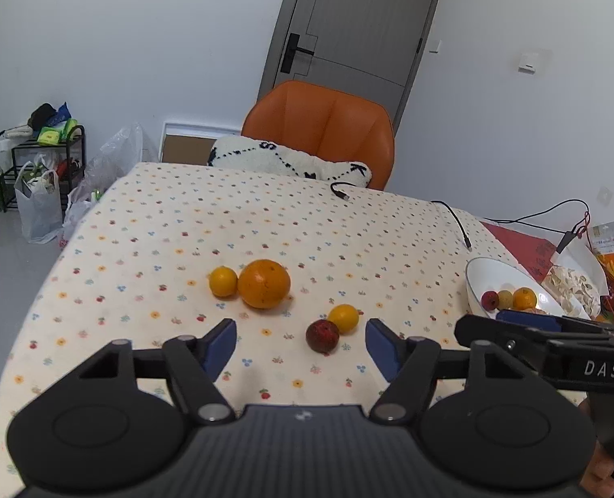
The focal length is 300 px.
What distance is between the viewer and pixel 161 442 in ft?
0.148

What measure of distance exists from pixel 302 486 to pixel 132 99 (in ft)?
5.953

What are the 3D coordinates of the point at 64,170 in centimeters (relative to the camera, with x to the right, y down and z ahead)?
(-134.0, -43.9, 121.6)

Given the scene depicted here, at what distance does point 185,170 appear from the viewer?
0.449 meters

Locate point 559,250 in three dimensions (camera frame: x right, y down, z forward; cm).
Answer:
(66.9, 0.0, 58.8)

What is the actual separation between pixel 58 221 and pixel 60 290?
1.483m

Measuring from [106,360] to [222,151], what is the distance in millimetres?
828

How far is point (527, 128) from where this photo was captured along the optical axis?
2.898 feet

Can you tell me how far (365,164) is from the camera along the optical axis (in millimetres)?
889

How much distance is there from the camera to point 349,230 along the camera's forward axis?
0.411m

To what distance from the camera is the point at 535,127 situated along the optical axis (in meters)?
0.844

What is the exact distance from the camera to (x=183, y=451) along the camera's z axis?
0.045 meters

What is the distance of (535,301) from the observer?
316 millimetres

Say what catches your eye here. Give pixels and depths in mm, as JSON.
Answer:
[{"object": "orange chair", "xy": [322, 121], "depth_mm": 920}, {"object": "dark red fruit", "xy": [322, 335], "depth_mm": 219}, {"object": "white plate", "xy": [480, 278], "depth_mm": 352}, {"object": "white cushion", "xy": [290, 161], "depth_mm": 850}, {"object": "small yellow fruit", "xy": [223, 281], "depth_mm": 239}]

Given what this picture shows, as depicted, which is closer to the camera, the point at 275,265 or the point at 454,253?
the point at 275,265

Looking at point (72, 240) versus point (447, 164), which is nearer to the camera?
point (72, 240)

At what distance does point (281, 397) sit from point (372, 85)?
5.967ft

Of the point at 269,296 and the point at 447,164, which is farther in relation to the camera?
the point at 447,164
